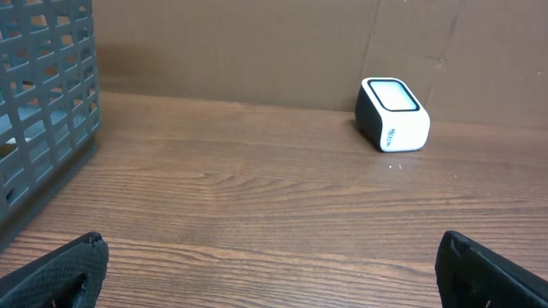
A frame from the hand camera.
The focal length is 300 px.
Is the grey basket near (33, 35) left or right of the gripper, and by how much?
=> Left 0.202 metres
up or down, tool frame, gripper line to the grey basket near (33, 35), how far
=> Up 0.045 metres
Project the fingertip-to-grey basket near (33, 35) vector onto the approach axis: how long is it?
=> Around 0.201 metres
